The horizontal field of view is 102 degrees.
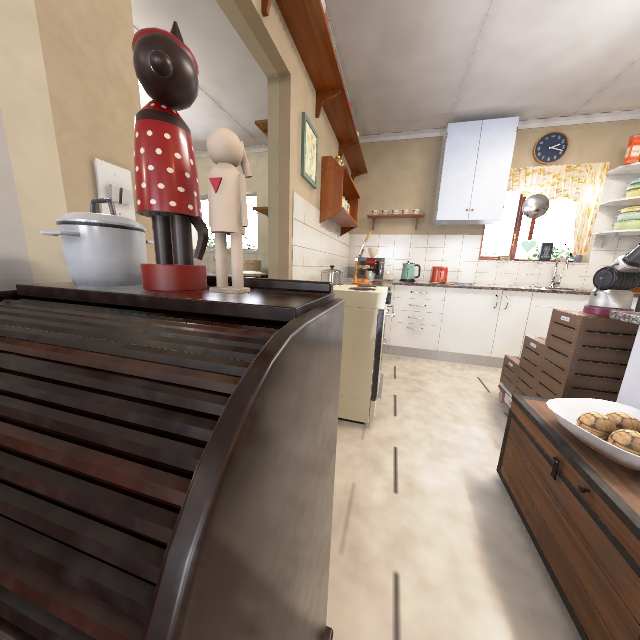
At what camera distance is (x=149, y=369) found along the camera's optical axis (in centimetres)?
21.8

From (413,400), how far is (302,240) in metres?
1.545

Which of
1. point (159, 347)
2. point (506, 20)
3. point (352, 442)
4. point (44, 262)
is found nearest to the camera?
point (159, 347)

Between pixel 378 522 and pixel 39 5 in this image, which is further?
pixel 378 522

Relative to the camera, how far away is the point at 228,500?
15.1 cm

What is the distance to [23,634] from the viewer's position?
0.155m

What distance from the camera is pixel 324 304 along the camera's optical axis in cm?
38.6

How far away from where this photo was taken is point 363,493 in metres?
1.224

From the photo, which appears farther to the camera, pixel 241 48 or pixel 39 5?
pixel 241 48

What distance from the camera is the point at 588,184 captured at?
2.703m

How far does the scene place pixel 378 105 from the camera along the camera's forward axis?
2.613m

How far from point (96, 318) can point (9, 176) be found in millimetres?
362

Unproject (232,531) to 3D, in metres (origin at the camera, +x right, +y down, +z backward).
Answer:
(-0.054, 0.131, -0.159)

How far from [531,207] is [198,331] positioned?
3758 mm

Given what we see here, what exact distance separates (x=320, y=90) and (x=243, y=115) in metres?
1.584

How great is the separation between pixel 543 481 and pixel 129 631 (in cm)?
134.7

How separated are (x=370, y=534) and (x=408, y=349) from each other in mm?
2299

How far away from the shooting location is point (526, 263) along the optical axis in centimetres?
304.3

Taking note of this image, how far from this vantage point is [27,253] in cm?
46.2

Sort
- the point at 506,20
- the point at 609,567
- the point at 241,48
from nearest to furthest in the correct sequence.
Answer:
the point at 609,567 < the point at 506,20 < the point at 241,48

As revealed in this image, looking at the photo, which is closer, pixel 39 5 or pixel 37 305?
pixel 37 305

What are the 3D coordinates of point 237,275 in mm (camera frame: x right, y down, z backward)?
(-126, -68, -392)

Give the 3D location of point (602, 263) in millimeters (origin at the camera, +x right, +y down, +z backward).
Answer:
(3147, -629, -2851)
